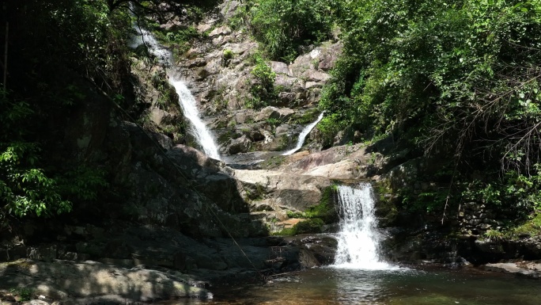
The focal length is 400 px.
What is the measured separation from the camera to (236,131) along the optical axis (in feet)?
72.7

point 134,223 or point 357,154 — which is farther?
point 357,154

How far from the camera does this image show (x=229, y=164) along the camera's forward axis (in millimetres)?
18891

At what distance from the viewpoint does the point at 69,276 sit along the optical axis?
6.52 metres

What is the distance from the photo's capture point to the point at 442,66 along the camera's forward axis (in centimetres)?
1108

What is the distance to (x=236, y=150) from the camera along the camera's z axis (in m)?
20.9

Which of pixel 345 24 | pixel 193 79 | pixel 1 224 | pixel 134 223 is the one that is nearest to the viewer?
pixel 1 224

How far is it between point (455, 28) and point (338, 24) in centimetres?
1574

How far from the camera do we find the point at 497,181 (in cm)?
1081

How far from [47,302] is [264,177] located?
8.24 m

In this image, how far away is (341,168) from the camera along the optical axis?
15.0 metres

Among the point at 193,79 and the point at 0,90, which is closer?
the point at 0,90

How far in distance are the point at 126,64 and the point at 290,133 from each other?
1068cm

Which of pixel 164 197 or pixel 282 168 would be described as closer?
pixel 164 197

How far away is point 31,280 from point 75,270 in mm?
674

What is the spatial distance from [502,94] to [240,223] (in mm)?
7284

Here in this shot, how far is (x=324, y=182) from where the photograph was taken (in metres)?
13.3

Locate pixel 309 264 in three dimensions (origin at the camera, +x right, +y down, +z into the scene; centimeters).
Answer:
(99, 284, 1018)

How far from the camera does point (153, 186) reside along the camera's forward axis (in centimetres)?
1020

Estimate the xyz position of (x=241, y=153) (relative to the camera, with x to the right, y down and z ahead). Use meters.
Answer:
(-1.49, 0.04, 20.83)

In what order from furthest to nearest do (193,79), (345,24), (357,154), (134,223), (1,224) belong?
(193,79) → (345,24) → (357,154) → (134,223) → (1,224)

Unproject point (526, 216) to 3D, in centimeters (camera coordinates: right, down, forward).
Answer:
(649, 163, 1021)

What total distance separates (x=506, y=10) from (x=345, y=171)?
720 centimetres
